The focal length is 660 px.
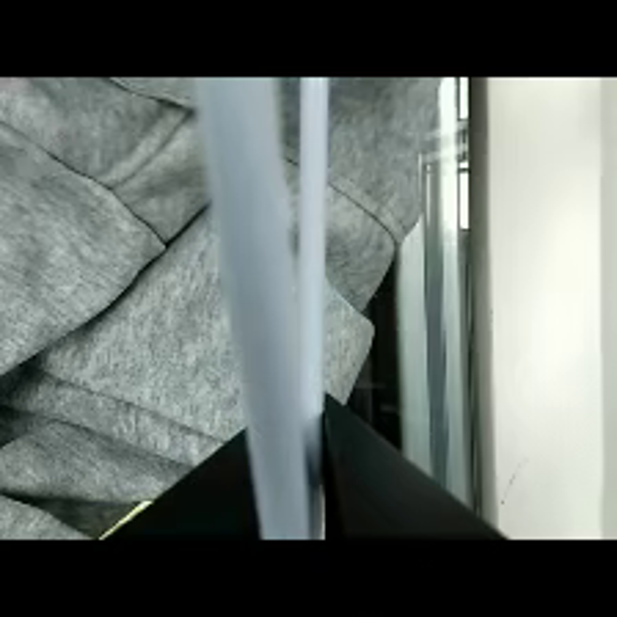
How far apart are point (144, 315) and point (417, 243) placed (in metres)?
0.121

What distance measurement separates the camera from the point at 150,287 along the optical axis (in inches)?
8.55

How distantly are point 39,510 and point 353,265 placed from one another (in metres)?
0.136

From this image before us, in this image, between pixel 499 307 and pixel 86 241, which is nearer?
pixel 86 241

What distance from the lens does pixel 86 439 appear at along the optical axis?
22.8cm

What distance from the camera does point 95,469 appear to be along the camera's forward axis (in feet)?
0.747

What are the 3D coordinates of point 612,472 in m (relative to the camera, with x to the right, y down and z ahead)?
(0.156, 0.073, 0.317)

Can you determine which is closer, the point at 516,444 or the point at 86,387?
the point at 86,387

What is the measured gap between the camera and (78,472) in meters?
0.228

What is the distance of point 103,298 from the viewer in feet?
0.695

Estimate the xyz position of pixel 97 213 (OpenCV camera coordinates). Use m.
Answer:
(-0.059, -0.033, 0.207)

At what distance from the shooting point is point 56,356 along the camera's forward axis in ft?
0.714

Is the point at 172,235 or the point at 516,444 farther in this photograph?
the point at 516,444

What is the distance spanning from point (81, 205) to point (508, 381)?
0.199 metres

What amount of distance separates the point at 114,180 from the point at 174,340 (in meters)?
0.055

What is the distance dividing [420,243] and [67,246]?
0.144 metres

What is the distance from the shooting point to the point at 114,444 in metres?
0.228

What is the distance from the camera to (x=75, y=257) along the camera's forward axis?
0.206 meters

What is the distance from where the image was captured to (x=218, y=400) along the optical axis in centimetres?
22.0

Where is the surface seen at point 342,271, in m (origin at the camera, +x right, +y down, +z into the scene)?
(0.019, -0.017, 0.230)
